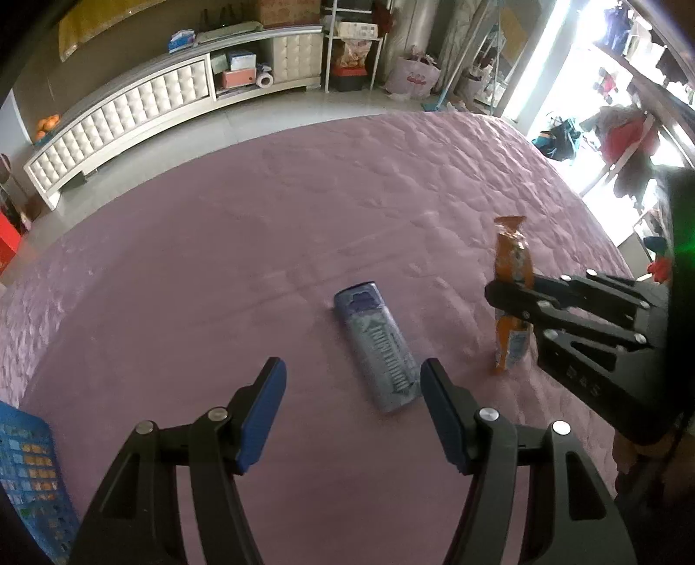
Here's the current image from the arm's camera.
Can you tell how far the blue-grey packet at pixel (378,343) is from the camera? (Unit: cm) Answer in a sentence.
Seen from the camera, the blue-grey packet at pixel (378,343) lies at a depth of 14.9 cm.

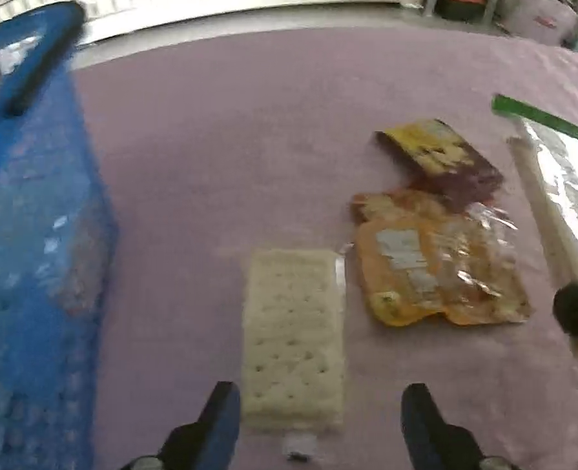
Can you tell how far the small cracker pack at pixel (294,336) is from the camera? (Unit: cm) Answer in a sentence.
Seen from the camera, the small cracker pack at pixel (294,336) lies at a depth of 15.3 cm.

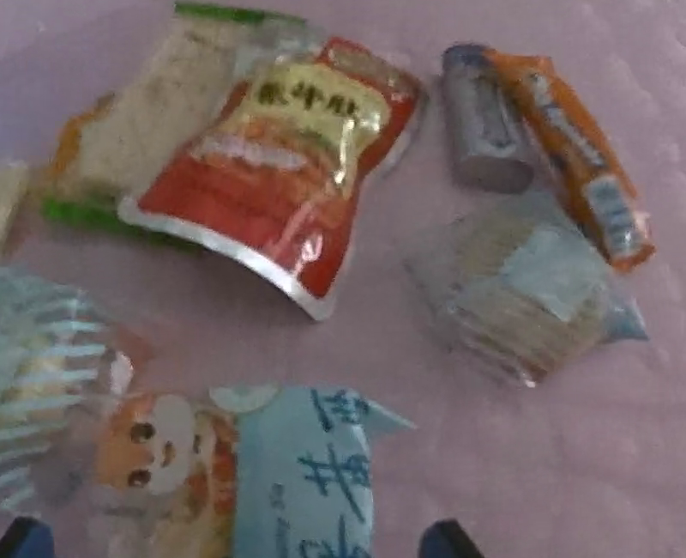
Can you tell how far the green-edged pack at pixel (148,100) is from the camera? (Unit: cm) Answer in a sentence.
Seen from the camera, the green-edged pack at pixel (148,100) lies at a depth of 20.1 cm.

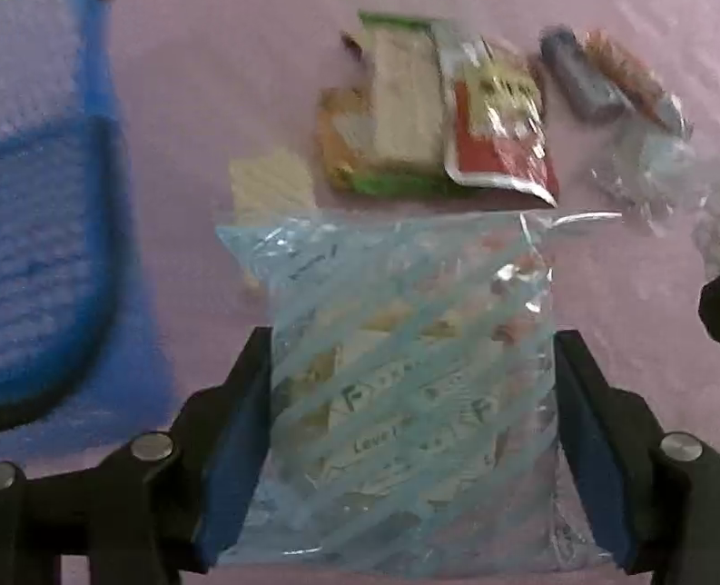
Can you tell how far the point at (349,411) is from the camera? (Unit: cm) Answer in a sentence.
Seen from the camera, the point at (349,411) lies at a depth of 10.7 cm.

